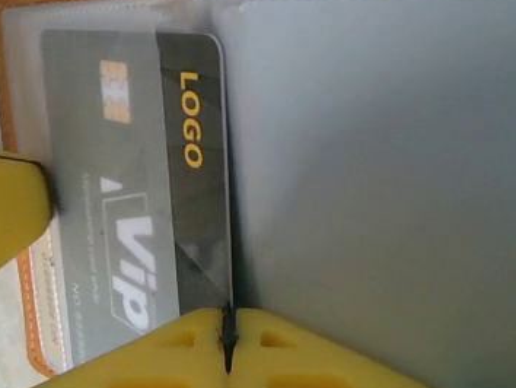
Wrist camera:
The fingertips would draw even with the thin credit card at (134, 99) after a forward move of 0.9 inches.
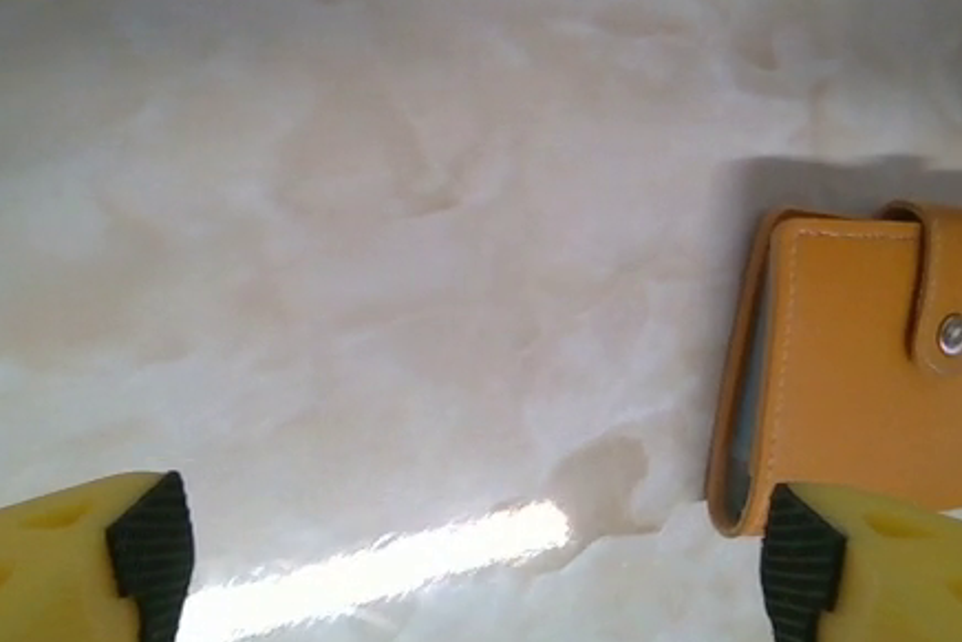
The fingertips would draw even with the card holder at (899, 334) after a forward move of 3.9 inches.
